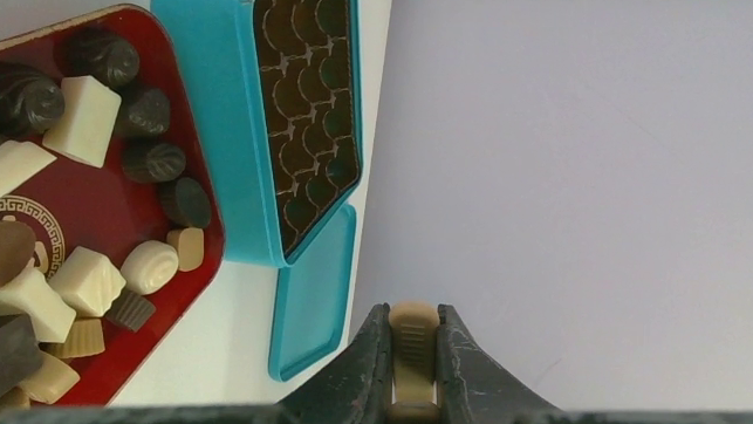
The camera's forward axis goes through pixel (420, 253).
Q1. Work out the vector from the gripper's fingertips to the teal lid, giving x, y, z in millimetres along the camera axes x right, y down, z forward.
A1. (-117, 15, 406)

